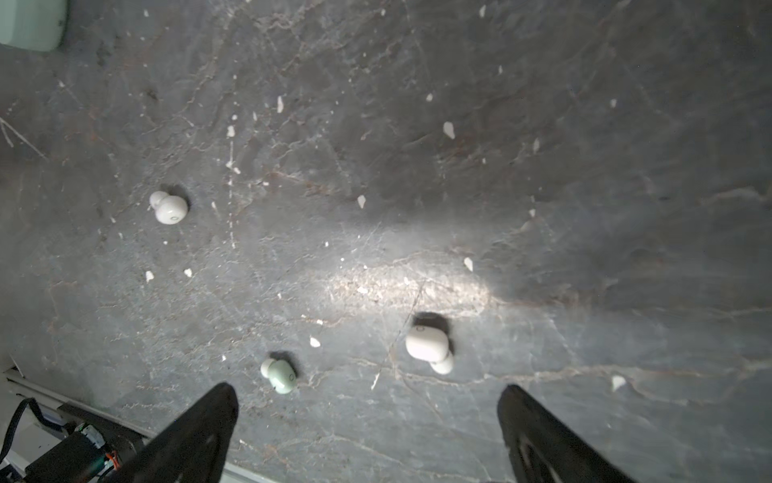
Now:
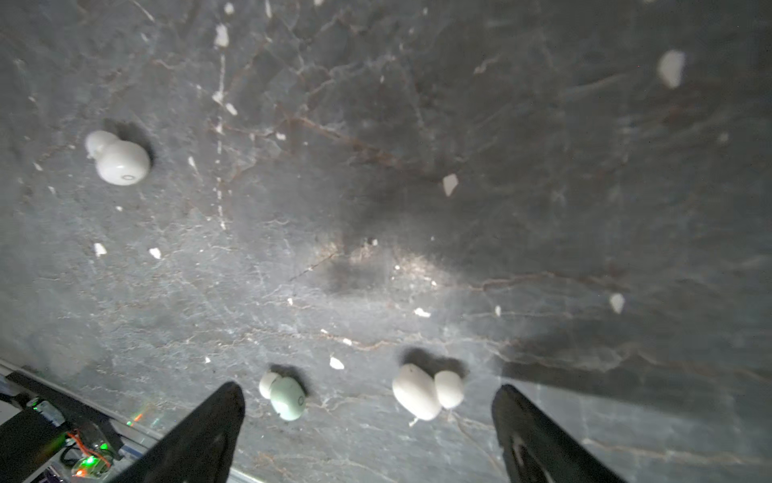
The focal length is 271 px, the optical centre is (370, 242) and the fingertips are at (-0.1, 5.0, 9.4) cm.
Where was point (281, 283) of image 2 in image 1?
[272, 282]
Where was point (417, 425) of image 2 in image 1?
[376, 387]
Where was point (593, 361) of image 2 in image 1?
[469, 309]
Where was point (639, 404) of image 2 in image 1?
[506, 337]
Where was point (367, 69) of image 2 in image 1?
[308, 142]
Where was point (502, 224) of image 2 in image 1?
[394, 222]
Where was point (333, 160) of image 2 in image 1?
[296, 194]
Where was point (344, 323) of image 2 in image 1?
[316, 307]
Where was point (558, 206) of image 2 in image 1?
[420, 207]
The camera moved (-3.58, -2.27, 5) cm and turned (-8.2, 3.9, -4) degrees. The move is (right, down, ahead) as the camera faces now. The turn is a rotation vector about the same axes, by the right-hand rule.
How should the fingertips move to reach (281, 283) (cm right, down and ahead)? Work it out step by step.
Same point in image 1: (272, 282)
Lens distortion: small
Corrected for the turn = (272, 282) rotated by (8.2, -3.9, 4) degrees = (250, 236)
Shift in y = 236 - 283 = -47 px
Pixels from centre = 236 - 242 = -6 px
Depth = (focal length * move down - pixels from centre * move ahead) / shift = (271 * (-2.27) - (-6) * 5) / (-47) = (-615.17 - (-30)) / (-47) = -585.17 / (-47) = 12.5 cm
Right of the camera: about -4.1 cm
Down from the camera: about 1.7 cm
Offset = (right, down, depth) - fingertips = (-4.1, 1.7, 12.5) - (-0.1, 5.0, 9.4) = (-4.0, -3.3, 3.1) cm
Between the fingers? no
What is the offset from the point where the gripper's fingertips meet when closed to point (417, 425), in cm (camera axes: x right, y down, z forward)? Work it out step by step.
Same point in image 1: (376, 387)
Lens distortion: small
Corrected for the turn = (376, 387) rotated by (8.2, -3.9, 4) degrees = (350, 340)
Shift in y = 340 - 425 = -85 px
Pixels from centre = 340 - 242 = 98 px
Depth = (focal length * move down - pixels from centre * move ahead) / shift = (271 * (-2.27) - 98 * 5) / (-85) = (-615.17 - 490) / (-85) = -1105.17 / (-85) = 13.0 cm
Right of the camera: about 2.3 cm
Down from the camera: about 8.3 cm
Offset = (right, down, depth) - fingertips = (2.3, 8.3, 13.0) - (-0.1, 5.0, 9.4) = (2.4, 3.3, 3.6) cm
Between the fingers? no
